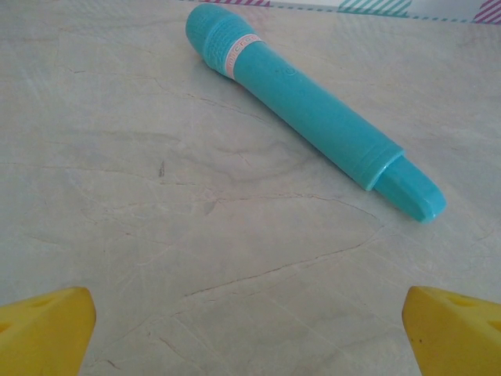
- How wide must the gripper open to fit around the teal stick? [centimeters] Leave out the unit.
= 3.3
